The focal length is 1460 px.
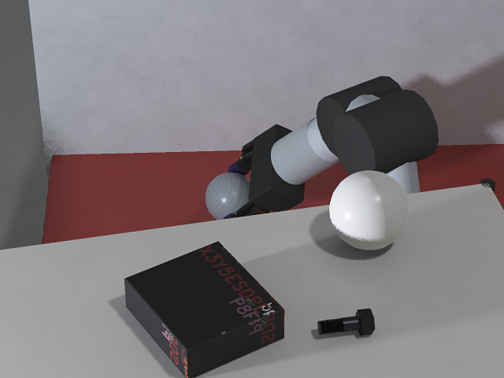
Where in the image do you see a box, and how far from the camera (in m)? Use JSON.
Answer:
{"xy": [204, 309], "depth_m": 0.957}

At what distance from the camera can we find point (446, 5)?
6.726ft

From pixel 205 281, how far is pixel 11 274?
146 millimetres

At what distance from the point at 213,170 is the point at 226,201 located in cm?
29.9

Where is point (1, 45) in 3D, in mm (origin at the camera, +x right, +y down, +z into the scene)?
(-661, -380, 3851)

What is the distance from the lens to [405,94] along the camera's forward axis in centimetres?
151.0

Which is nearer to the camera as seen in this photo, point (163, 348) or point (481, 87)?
point (163, 348)

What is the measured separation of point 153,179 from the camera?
2.13m

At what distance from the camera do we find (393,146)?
147.7cm

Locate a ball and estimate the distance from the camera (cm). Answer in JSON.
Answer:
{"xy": [227, 194], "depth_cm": 185.3}

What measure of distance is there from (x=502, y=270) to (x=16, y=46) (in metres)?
2.96

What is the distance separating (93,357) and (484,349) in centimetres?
25.9

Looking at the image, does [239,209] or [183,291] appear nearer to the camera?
[183,291]

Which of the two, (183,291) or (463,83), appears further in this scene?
(463,83)

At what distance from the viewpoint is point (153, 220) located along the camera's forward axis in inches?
80.87

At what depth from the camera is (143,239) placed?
105.8 centimetres

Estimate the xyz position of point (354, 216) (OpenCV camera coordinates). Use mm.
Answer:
(71, 19, 1013)

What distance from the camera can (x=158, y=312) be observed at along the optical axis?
955mm

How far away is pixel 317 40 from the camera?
2.08 m
